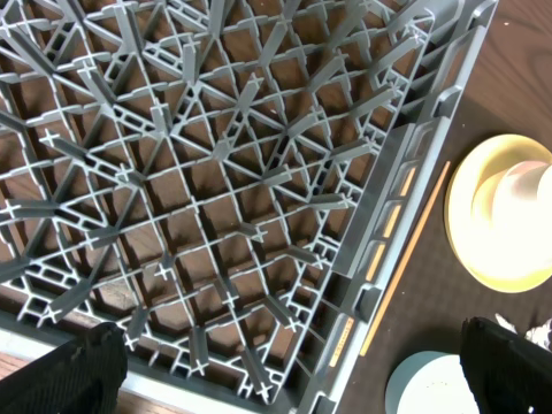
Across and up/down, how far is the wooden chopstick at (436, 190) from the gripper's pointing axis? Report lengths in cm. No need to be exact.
To center the wooden chopstick at (436, 190) on the tool axis, the gripper moves 17 cm right and 10 cm down.
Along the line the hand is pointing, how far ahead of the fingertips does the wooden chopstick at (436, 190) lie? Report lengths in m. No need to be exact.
The axial distance from the jaws to the wooden chopstick at (436, 190) is 0.32 m.
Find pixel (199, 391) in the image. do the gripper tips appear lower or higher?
In the image, the gripper tips appear higher than pixel (199, 391).
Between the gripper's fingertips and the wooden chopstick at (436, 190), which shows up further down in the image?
The gripper's fingertips are further down in the image.
